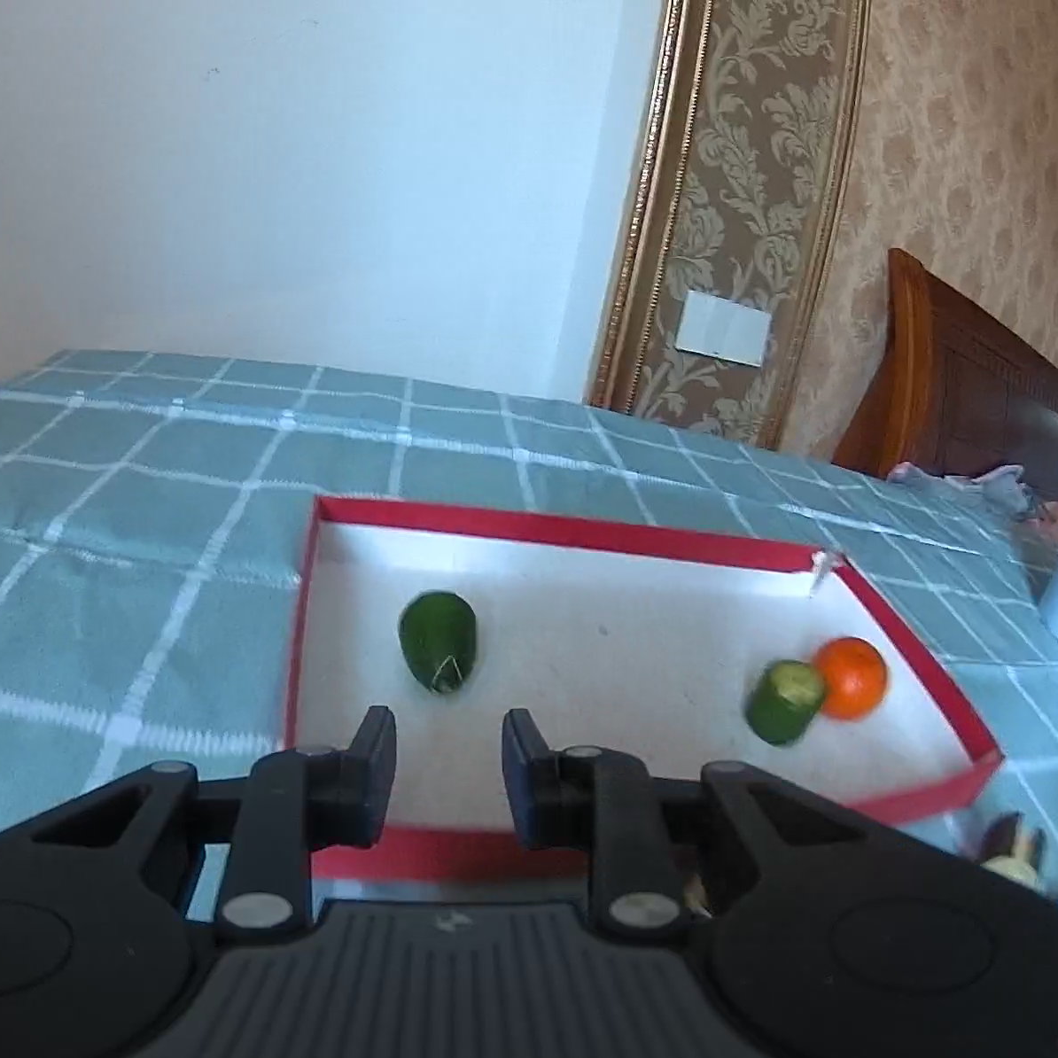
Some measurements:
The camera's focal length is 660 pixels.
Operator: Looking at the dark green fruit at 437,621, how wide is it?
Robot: Roughly 1.1 inches.
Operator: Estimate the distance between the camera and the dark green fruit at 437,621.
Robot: Roughly 9.7 inches.
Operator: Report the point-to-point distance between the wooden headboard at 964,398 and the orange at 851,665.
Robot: Roughly 48.8 inches.
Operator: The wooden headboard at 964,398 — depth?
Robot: Roughly 41.0 inches.
